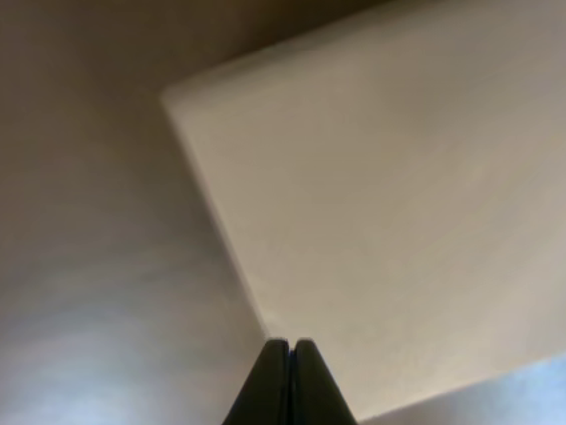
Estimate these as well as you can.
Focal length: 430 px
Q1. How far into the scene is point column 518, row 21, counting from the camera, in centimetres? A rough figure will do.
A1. 12 centimetres.

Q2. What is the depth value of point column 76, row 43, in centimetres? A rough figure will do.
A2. 22 centimetres.

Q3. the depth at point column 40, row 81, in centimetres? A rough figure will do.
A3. 23 centimetres.

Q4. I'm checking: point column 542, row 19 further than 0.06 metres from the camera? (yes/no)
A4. Yes.

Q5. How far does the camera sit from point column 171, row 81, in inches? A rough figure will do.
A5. 9 inches.

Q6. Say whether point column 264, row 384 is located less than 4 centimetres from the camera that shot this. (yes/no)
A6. No.

